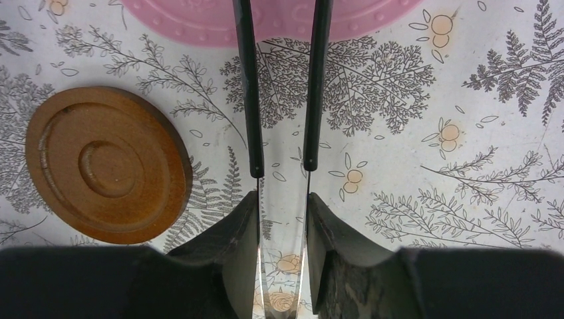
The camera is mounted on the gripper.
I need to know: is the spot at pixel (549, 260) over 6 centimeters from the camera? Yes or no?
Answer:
No
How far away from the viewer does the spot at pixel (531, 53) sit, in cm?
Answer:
Around 15.2 centimeters
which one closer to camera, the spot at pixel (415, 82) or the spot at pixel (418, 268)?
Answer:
The spot at pixel (418, 268)
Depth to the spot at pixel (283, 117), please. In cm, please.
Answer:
Around 17.5 centimeters
